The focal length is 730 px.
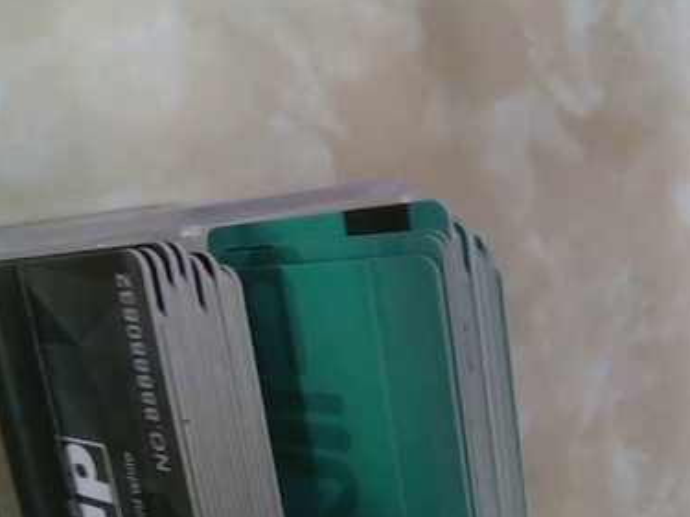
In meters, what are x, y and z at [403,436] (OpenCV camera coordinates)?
(0.009, 0.027, 0.107)

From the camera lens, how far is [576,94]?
0.699ft

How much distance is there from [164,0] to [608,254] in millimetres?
143

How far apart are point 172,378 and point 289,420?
0.033 m

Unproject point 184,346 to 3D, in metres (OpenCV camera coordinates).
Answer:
(-0.021, 0.012, 0.095)

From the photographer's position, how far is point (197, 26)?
0.165m

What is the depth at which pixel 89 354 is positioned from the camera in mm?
105

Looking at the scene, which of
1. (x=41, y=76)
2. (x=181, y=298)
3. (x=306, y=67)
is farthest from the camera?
(x=306, y=67)

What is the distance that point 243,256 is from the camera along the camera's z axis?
0.121 metres

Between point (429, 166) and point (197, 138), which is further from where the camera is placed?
point (429, 166)

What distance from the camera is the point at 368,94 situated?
0.183 metres

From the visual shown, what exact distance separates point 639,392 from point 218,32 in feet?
0.546

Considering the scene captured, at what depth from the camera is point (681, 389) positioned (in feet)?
0.775

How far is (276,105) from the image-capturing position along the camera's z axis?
0.173 meters

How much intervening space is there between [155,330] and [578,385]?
157mm

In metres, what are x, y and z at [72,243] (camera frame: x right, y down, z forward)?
(-0.052, -0.002, 0.144)

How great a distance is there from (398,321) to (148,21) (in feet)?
0.311

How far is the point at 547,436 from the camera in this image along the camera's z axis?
0.690 feet

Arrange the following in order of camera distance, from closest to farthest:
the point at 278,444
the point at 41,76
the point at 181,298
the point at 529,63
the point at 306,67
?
the point at 181,298
the point at 278,444
the point at 41,76
the point at 306,67
the point at 529,63

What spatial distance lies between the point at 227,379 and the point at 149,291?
1.5cm

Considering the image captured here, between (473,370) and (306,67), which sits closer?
(473,370)

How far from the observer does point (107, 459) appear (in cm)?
10.8
